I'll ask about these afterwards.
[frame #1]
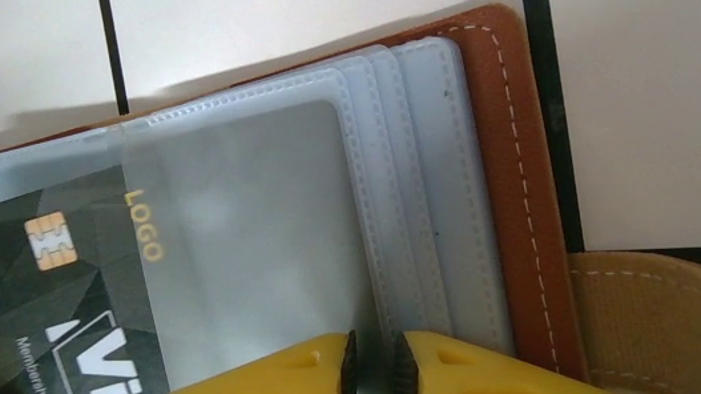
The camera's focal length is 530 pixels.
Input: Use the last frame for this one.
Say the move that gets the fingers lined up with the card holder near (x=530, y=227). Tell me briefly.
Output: Approximately 22 millimeters to the right and 29 millimeters up.
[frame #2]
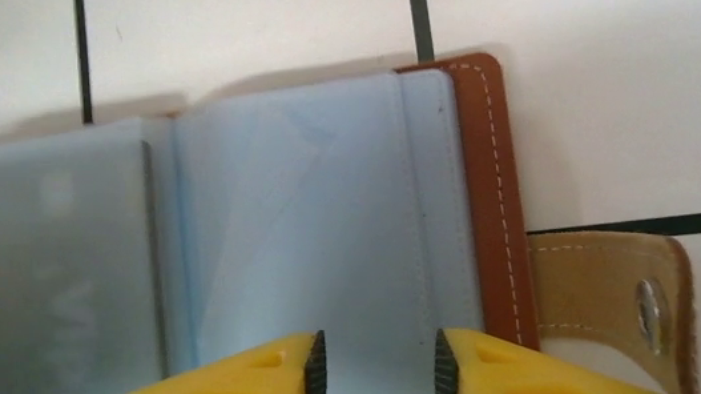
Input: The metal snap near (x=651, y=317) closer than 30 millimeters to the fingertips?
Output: no
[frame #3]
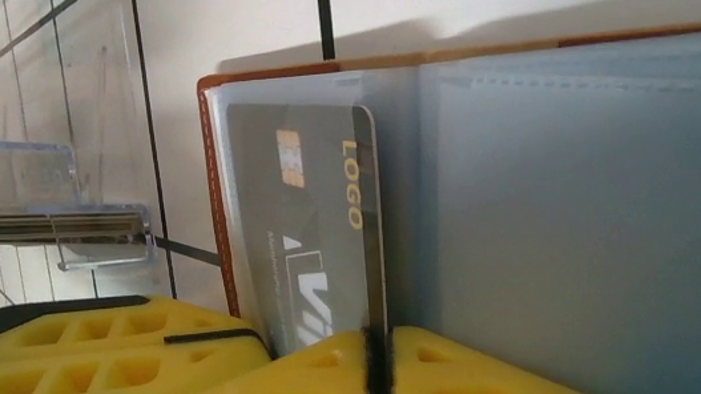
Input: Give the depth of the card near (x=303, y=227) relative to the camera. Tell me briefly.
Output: About 109 millimeters.
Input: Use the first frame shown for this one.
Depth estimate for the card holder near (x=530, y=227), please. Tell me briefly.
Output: Approximately 79 millimeters.
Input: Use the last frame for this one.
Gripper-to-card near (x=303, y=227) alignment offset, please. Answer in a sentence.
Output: 16 millimeters to the left and 12 millimeters up should do it.
